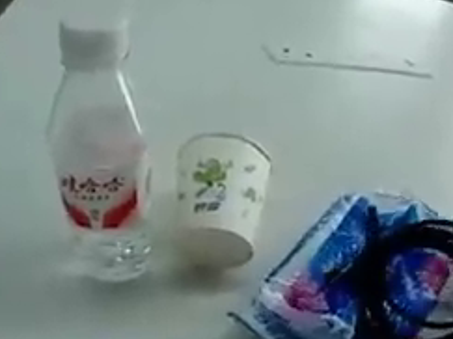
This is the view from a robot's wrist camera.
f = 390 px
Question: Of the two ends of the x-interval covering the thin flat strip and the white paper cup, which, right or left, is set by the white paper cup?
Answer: left

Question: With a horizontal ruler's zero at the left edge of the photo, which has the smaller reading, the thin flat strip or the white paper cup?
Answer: the white paper cup

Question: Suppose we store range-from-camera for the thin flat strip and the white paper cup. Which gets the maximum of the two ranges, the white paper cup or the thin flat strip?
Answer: the thin flat strip

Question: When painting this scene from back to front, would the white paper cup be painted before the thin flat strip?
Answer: no

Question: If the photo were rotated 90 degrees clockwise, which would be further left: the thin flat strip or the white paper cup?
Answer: the white paper cup

